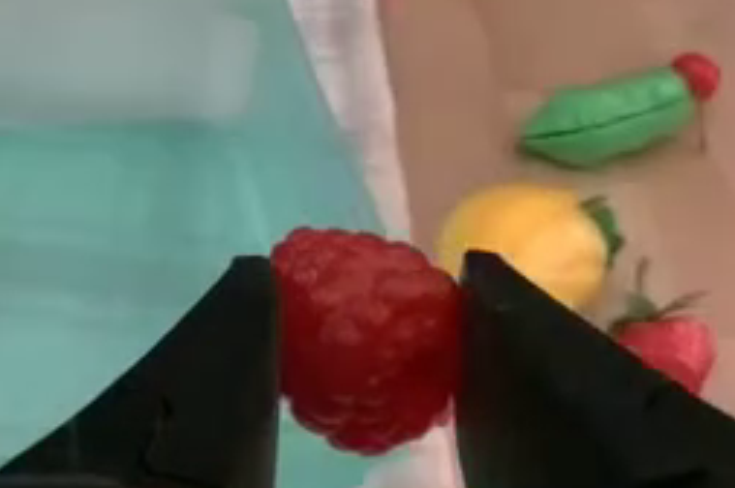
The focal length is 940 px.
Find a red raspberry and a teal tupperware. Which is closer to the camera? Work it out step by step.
Red raspberry: pixel (370, 300), depth ≈ 9.7 cm
Teal tupperware: pixel (74, 106), depth ≈ 35.1 cm
Comparison: 9.7 < 35.1
Answer: red raspberry
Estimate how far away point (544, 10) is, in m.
0.48
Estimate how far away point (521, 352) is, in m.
0.08
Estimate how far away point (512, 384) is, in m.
0.08
